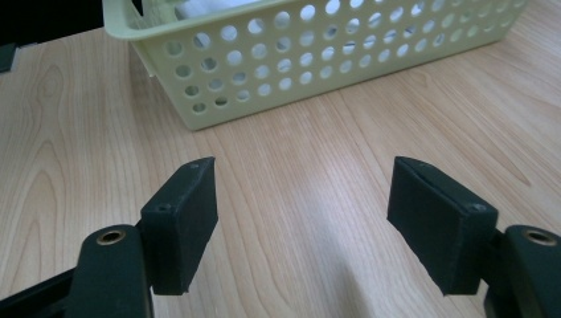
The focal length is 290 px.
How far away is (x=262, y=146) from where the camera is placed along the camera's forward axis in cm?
19.5

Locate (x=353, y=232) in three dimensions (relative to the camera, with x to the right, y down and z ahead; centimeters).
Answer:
(4.1, 4.1, 15.8)

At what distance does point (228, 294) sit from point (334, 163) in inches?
3.84

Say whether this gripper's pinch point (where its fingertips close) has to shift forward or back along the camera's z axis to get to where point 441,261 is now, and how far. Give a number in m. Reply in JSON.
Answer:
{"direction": "back", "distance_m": 0.041}

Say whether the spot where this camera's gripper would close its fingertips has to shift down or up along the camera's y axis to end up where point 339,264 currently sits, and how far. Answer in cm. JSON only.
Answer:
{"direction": "down", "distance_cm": 4.8}

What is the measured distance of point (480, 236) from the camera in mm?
65

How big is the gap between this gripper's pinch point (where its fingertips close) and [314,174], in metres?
0.07

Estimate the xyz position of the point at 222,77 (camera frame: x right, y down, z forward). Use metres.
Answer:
(-0.034, -0.049, 0.173)

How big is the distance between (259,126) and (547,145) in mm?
185

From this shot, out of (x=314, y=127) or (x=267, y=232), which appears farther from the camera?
(x=314, y=127)

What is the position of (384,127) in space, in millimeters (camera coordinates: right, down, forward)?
(71, -21, 197)

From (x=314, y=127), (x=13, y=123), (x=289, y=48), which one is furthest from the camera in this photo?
(x=13, y=123)

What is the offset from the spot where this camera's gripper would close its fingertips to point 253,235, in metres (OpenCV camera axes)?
(-0.024, 0.036, 0.049)

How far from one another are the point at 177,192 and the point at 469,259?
0.237ft

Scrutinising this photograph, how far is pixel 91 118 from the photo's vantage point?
0.732 feet

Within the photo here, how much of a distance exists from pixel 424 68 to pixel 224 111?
6.32 inches

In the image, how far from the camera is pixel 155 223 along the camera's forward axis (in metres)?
0.07

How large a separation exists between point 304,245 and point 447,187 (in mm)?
96

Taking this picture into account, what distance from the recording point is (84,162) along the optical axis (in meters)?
0.20

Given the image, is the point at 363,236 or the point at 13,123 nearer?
the point at 363,236

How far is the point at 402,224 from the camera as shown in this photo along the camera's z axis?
0.292 ft

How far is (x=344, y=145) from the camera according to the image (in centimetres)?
19.1

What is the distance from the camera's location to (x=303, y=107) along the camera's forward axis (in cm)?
21.2

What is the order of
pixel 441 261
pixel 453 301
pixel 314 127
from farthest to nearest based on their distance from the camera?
1. pixel 314 127
2. pixel 453 301
3. pixel 441 261

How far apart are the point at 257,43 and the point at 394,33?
0.10 metres

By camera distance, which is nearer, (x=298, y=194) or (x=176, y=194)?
(x=176, y=194)

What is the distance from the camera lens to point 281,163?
7.35 inches
